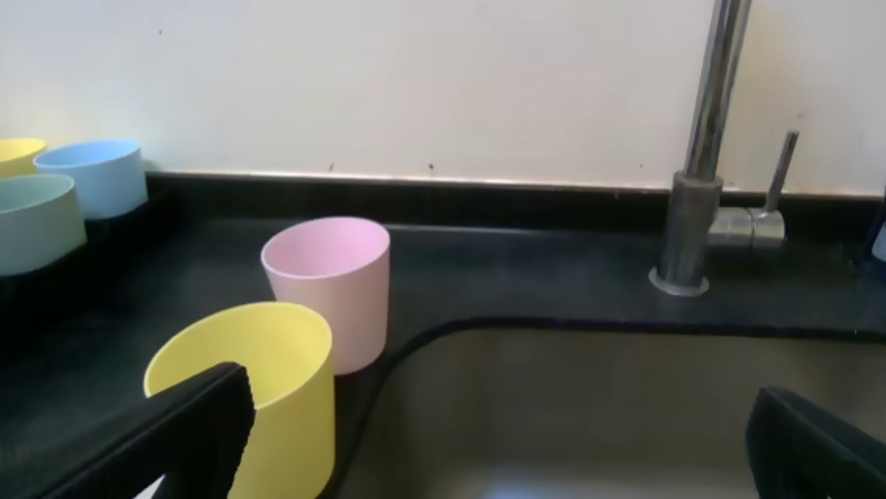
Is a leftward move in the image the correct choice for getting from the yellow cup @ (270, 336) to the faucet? No.
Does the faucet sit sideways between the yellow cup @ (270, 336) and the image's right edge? Yes.
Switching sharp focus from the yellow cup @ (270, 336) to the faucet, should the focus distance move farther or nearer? Farther.
